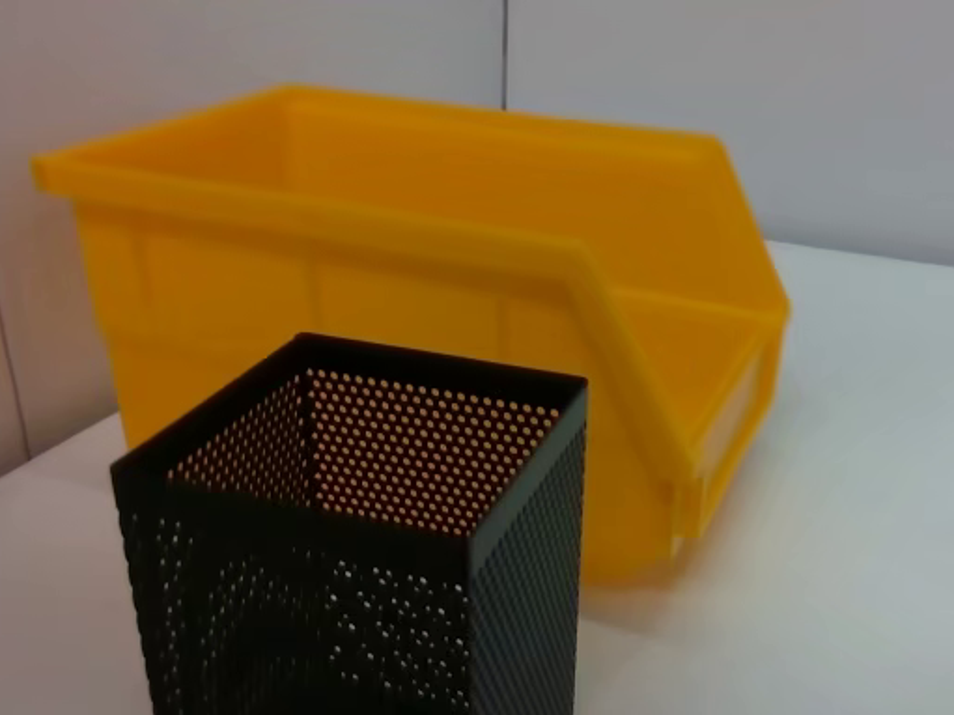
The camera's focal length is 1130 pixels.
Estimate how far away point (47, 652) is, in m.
0.328
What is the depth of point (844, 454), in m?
0.449
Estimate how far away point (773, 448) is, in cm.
45.1
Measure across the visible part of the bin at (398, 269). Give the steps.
Real span ≈ 23.3 cm
Opposite edges: (92, 290), (776, 373)
Apparent span = sqrt((776 - 92)^2 + (373 - 290)^2) = 689 px
